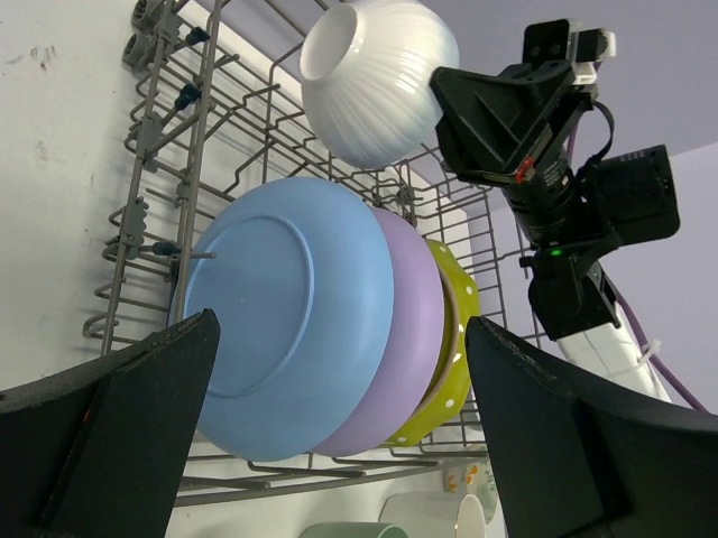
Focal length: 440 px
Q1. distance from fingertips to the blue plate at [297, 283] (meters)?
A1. It measures 0.115 meters.

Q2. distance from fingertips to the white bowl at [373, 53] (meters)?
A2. It measures 0.189 meters.

